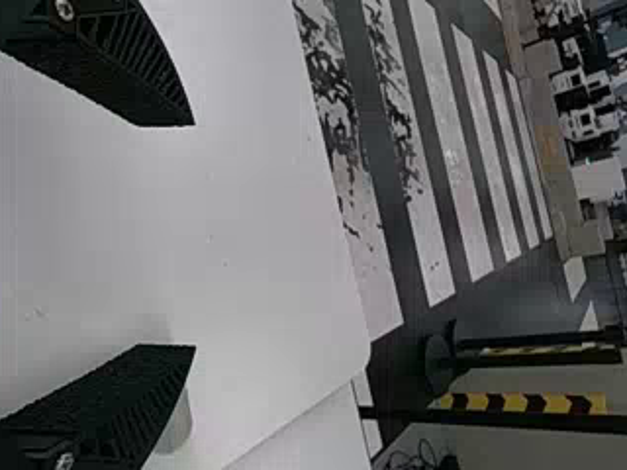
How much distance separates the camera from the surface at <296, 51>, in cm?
Approx. 59.7 cm.
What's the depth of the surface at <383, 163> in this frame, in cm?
Approx. 229.1 cm.
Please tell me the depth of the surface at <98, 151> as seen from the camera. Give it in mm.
Approx. 364 mm.
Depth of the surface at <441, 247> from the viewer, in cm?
Approx. 267.0 cm.
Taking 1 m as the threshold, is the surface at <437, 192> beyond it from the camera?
Yes.
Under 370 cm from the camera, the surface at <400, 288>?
Yes.
